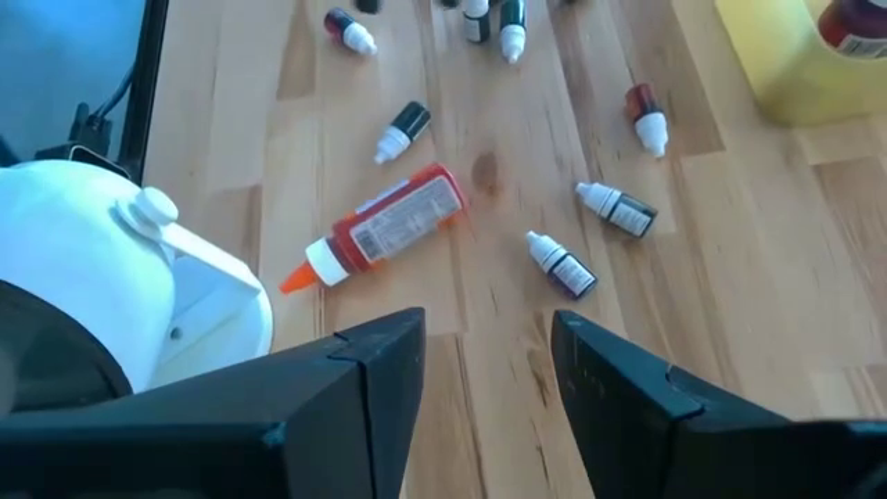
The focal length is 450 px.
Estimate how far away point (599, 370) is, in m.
0.079
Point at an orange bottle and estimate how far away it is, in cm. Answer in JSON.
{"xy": [398, 216], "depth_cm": 26.5}
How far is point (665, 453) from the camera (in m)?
0.060
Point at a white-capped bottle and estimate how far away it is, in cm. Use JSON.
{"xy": [629, 214], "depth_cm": 25.8}
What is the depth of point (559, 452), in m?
0.238
